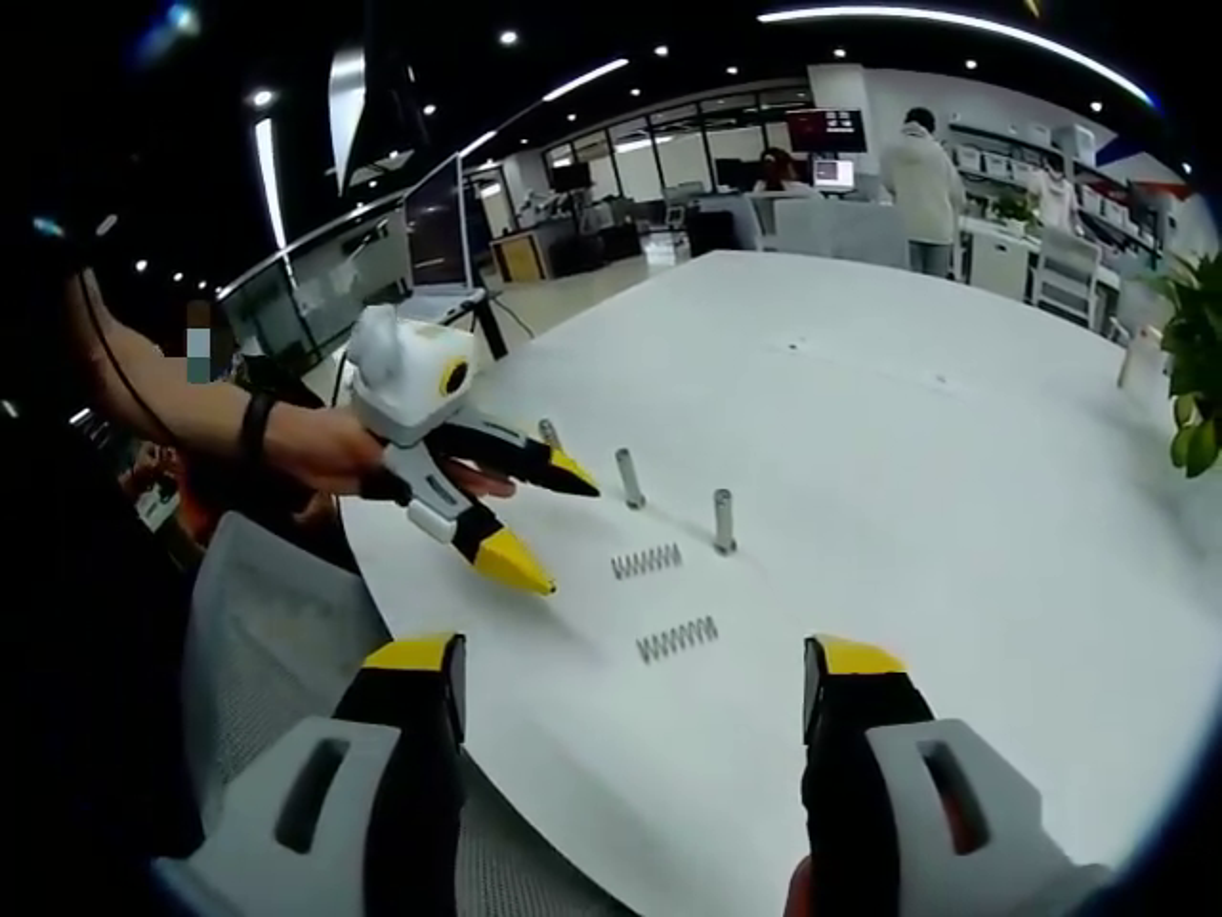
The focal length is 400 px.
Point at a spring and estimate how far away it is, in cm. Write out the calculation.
Position in the image: (646, 562)
Opposite edges: (614, 569), (681, 553)
Size in pixels = sqrt((681 - 614)^2 + (569 - 553)^2) = 69 px
True size: about 5.3 cm
Depth = focal length * true size / size in pixels = 400 * 5.3 / 69 = 30.7 cm
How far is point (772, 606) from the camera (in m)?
0.251
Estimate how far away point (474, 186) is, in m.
4.648
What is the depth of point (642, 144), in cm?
451.1
